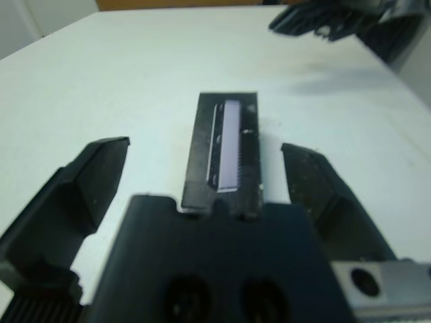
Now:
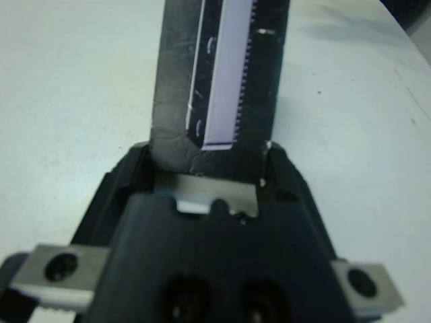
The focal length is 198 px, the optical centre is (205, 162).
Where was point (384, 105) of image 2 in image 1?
[380, 153]
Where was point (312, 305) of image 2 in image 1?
on the gripper
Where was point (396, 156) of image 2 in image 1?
[397, 200]
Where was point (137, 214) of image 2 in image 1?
on the gripper
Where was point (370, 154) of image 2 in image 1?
[371, 202]
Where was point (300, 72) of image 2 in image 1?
[300, 135]
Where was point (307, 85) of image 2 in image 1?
[307, 146]
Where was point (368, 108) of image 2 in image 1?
[365, 159]
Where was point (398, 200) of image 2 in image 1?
[403, 241]
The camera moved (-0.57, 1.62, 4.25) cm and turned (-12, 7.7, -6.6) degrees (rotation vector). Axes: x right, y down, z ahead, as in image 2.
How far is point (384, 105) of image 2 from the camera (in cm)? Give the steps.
Match in image 1: (380, 153)
Lens distortion: small
Without the rotation = (380, 153) rotated by (12, -7.7, 6.6) degrees = (342, 131)
Parallax in x = 342 - 384 = -42 px
Pixels from centre = 342 - 205 = 137 px
Depth = (focal length · move right - pixels from centre · move ahead) / parallax = (198 · (-0.57) - 137 · 4.25) / (-42) = (-112.86 - 582.25) / (-42) = -695.11 / (-42) = 16.6 cm
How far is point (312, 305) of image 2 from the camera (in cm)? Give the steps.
Match in image 1: it moves with the camera, so can't triangulate
Estimated depth ≈ 3.9 cm
